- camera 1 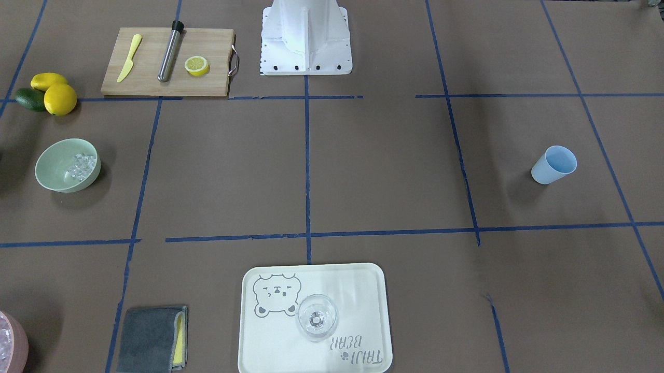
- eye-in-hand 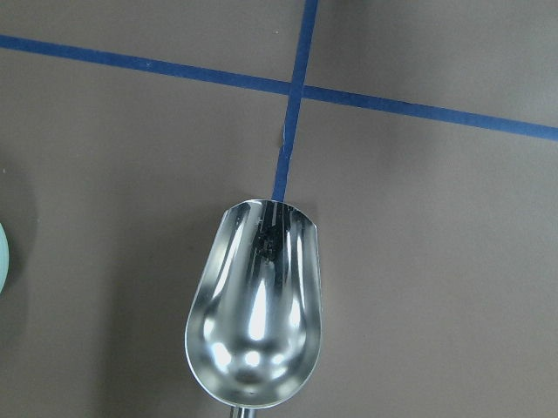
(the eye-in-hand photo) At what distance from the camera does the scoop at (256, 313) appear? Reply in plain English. In camera coordinates, the scoop at (256, 313) has a depth of 29.7 cm.
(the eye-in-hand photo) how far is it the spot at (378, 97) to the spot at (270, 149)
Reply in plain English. The spot at (378, 97) and the spot at (270, 149) are 9.4 cm apart.
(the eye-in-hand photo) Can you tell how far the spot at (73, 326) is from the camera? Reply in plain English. The spot at (73, 326) appears at a camera distance of 32.5 cm.
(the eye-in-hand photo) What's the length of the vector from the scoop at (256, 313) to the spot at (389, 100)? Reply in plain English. The estimated distance from the spot at (389, 100) to the scoop at (256, 313) is 19.3 cm.
